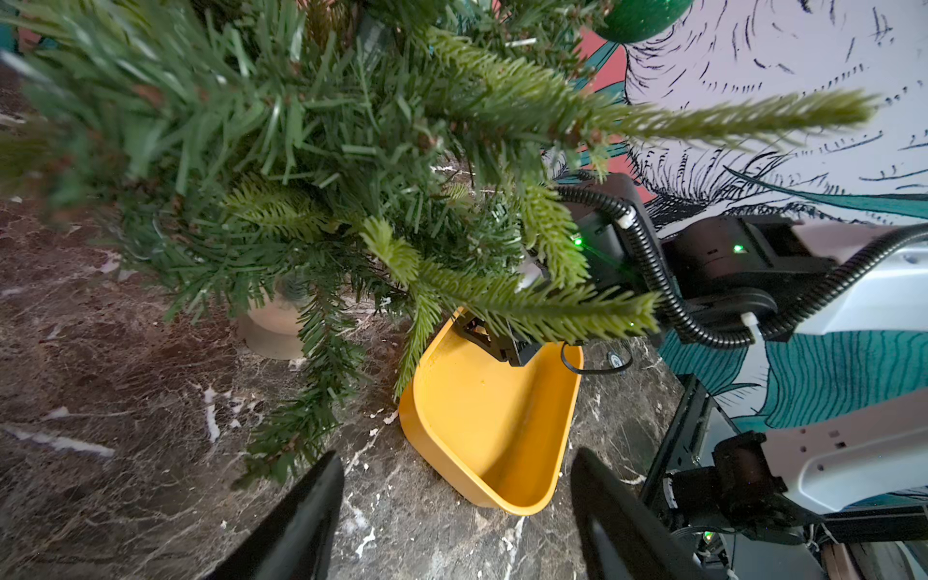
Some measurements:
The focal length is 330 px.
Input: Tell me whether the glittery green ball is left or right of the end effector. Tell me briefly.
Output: Right, as far as I can tell.
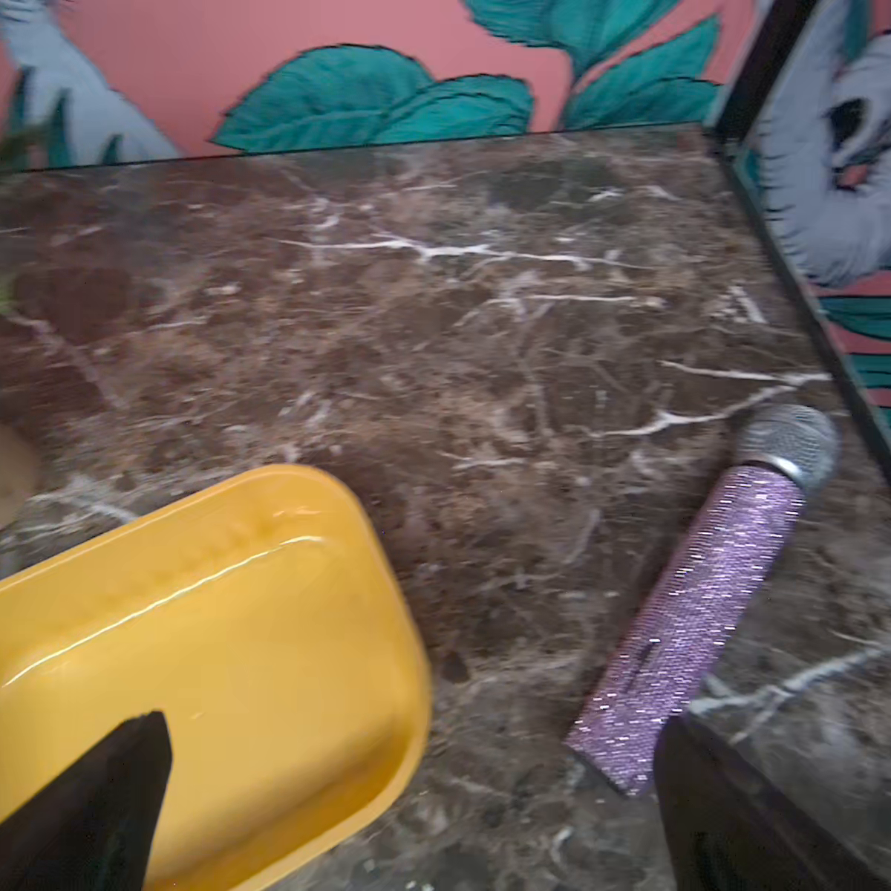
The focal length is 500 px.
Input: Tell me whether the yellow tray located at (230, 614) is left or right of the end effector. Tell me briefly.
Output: Left, as far as I can tell.
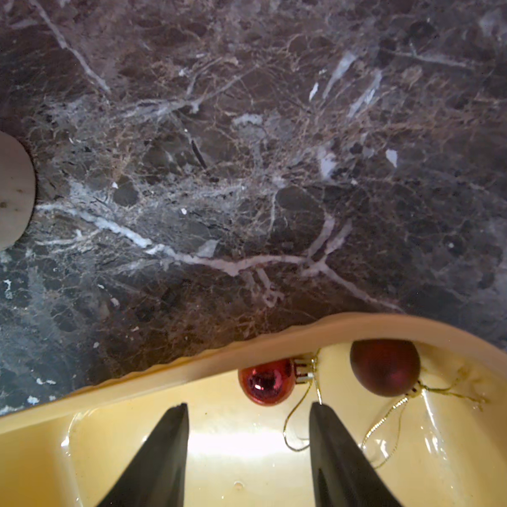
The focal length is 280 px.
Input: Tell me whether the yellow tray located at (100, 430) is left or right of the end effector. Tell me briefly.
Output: Left, as far as I can tell.
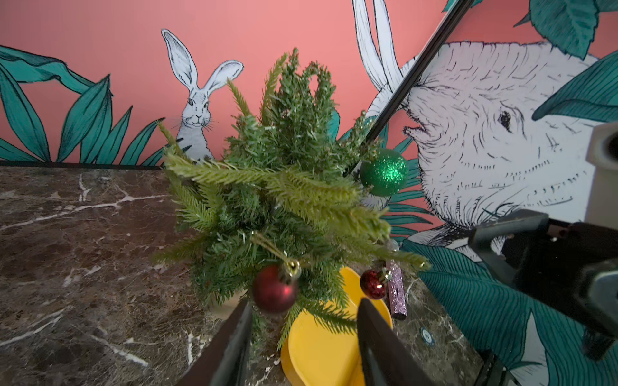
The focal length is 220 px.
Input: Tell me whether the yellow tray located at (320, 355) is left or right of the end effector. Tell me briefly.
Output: Right, as far as I can tell.
